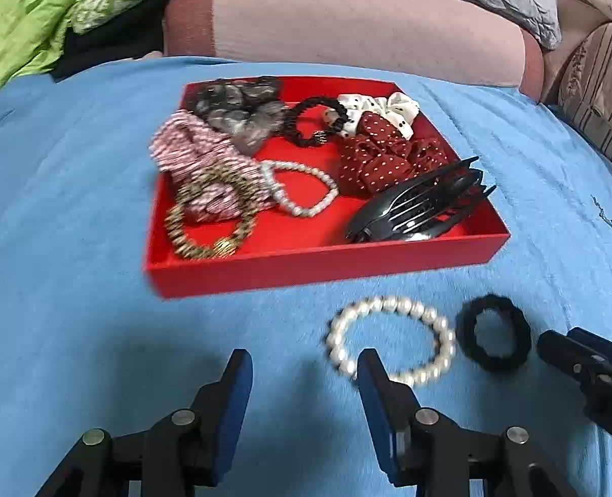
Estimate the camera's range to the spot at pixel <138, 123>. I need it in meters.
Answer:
Approximately 0.292 m
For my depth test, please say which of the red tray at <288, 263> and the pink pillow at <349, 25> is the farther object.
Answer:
The pink pillow
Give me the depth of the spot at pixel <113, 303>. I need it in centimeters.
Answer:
Approximately 16.4 cm
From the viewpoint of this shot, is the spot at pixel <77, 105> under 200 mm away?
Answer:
No
